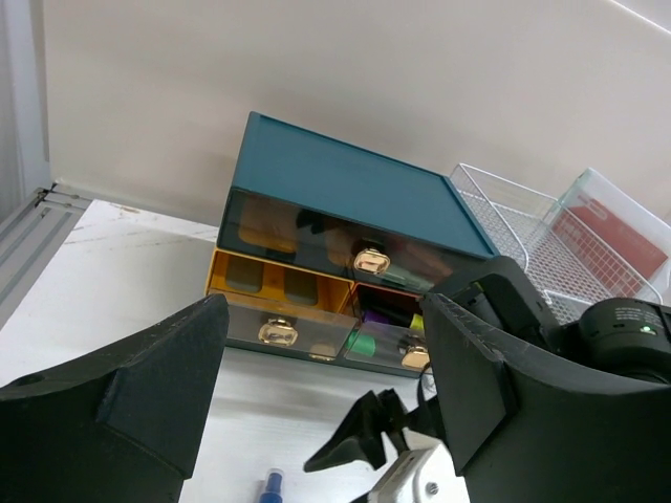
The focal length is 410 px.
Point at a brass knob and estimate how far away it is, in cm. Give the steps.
Position in the image: (278, 332)
Endpoints: (261, 328), (296, 334)
Size in pixels = √((296 − 261)² + (334 − 328)²) = 36 px
Actual size ≈ 3.6 cm
Depth = focal length × actual size / size in pixels = 410 × 3.6 / 36 = 41.0 cm
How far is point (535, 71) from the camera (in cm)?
65.3
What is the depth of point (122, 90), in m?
0.612
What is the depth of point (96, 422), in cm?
7.1
